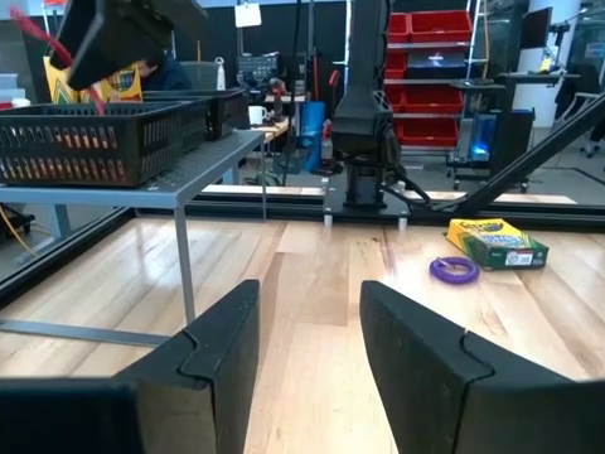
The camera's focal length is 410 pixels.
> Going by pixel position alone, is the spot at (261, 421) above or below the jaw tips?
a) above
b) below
b
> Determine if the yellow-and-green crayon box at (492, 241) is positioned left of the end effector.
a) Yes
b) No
b
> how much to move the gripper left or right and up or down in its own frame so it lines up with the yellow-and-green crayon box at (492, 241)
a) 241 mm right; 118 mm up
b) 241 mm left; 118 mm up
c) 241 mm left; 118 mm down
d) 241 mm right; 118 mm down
d
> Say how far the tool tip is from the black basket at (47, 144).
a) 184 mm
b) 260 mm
b
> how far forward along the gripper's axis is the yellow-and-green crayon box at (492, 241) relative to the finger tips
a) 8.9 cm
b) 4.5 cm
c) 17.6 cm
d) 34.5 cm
d
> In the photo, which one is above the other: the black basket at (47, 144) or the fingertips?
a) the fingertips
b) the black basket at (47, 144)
b
